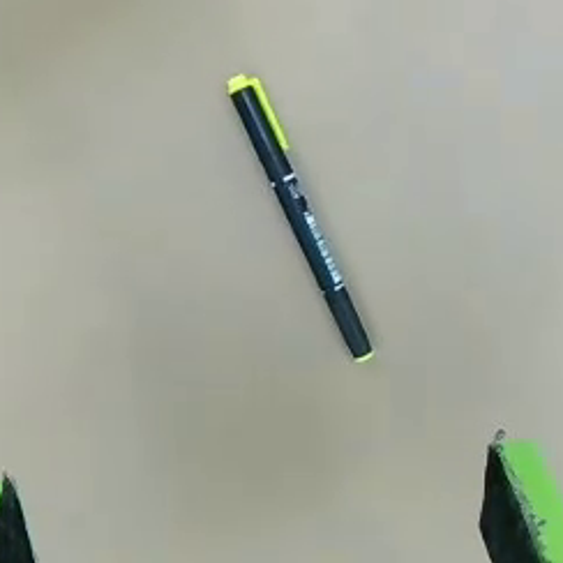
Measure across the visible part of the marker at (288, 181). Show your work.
Physical span ≈ 13.4 cm
Edges: (238, 75), (371, 357)
Apparent span = √((371 − 238)² + (357 − 75)²) = 312 px
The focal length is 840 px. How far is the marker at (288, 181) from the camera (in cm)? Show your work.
Depth = focal length × physical span / apparent span = 840 × 13.4 / 312 = 36.1 cm
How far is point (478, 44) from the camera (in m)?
0.340
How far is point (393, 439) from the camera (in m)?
0.365
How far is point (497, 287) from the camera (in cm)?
35.0
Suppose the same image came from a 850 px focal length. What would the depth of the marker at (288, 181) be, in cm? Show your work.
Depth = focal length × physical span / apparent span = 850 × 13.4 / 312 = 36.5 cm
